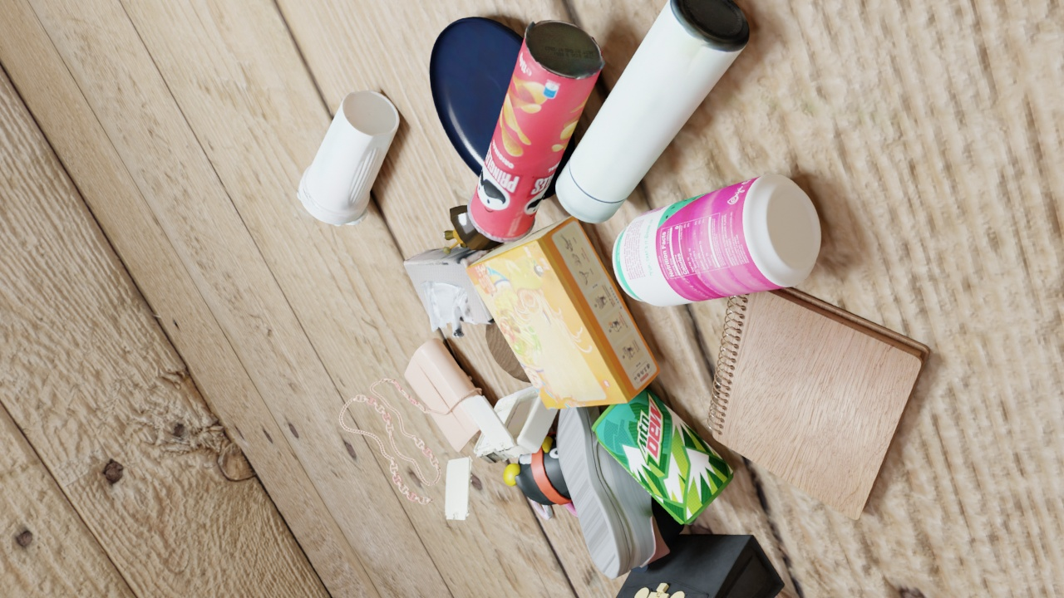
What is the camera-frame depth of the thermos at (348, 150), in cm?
100.5
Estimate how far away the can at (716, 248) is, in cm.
64.0
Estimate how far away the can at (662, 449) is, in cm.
83.8
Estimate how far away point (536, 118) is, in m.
0.668
